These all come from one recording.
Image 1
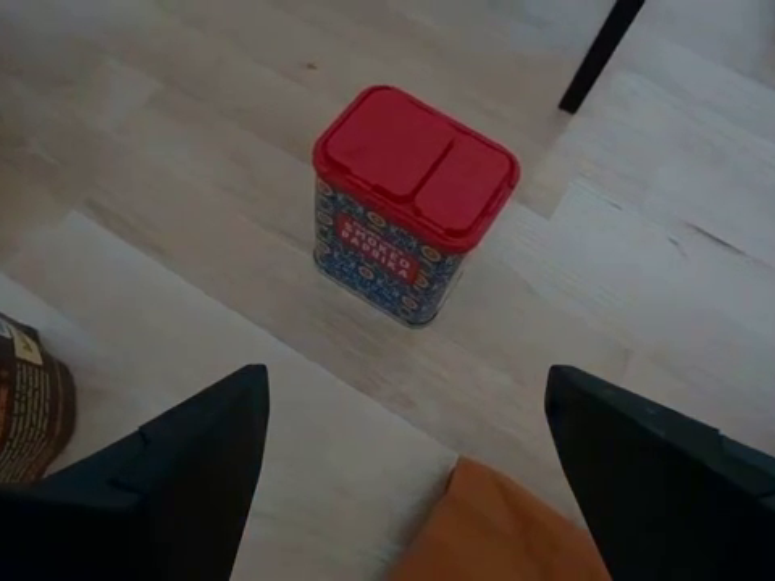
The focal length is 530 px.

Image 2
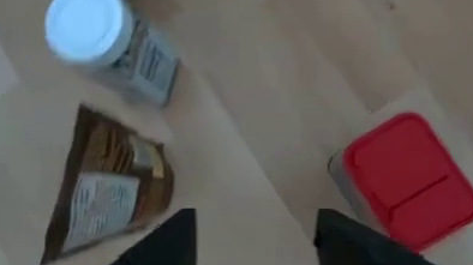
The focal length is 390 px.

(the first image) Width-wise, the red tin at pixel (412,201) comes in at 6.5 centimetres.
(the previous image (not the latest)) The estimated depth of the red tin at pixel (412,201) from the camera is 18.0 centimetres.
